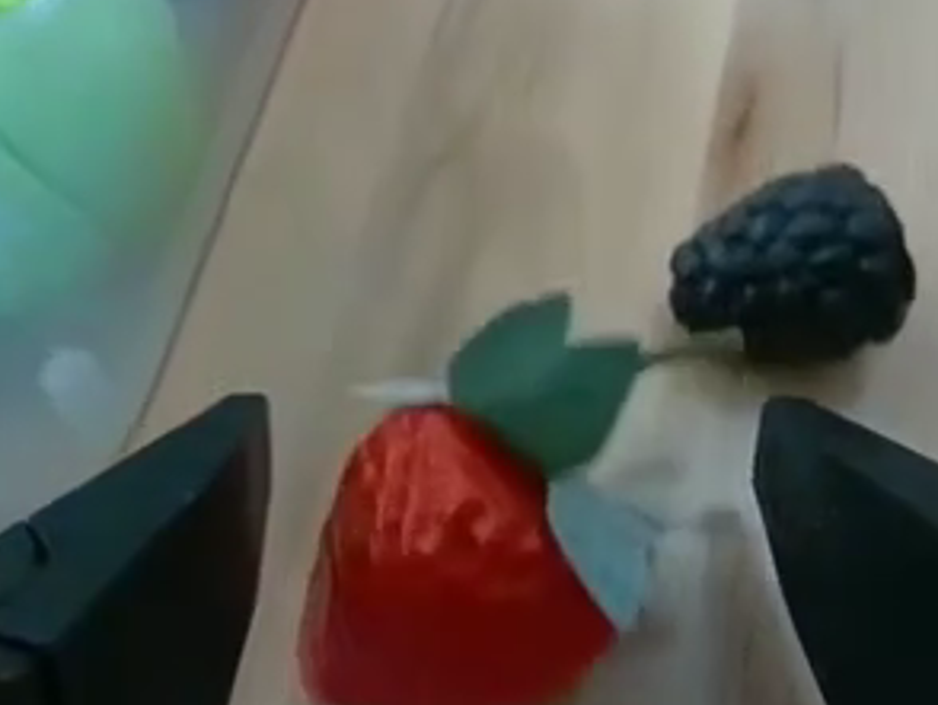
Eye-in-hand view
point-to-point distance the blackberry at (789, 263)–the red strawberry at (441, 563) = 5.2 cm
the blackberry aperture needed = 2.7 cm
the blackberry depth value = 11.5 cm
